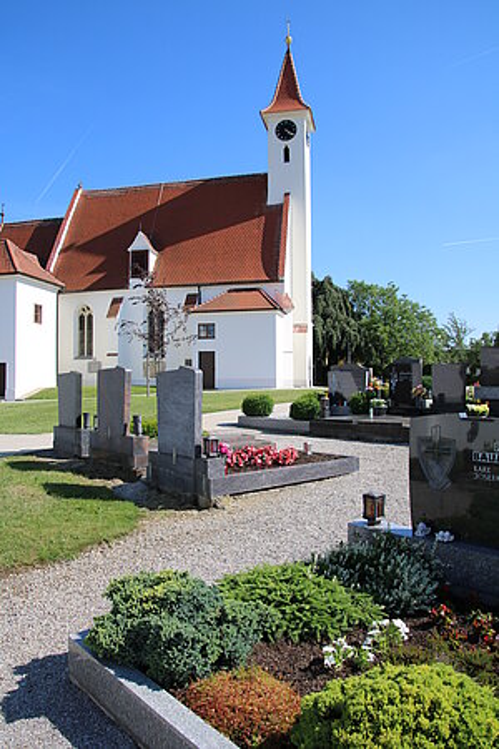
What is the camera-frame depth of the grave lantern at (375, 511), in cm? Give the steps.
Edge pixels: (371, 492), (371, 526)
True size parallel to the image plane ≈ 30.6 cm
Apparent size = 526 - 492 = 34 px
Focal length ≈ 620 px
Distance from the camera = focal length × true size / apparent size = 620 × 30.6 / 34 = 558.0 cm
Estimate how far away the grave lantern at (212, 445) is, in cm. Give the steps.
Edge pixels: (209, 435), (209, 457)
True size parallel to the image plane ≈ 32.1 cm
Apparent size = 457 - 435 = 22 px
Distance from the camera = focal length × true size / apparent size = 620 × 32.1 / 22 = 904.6 cm
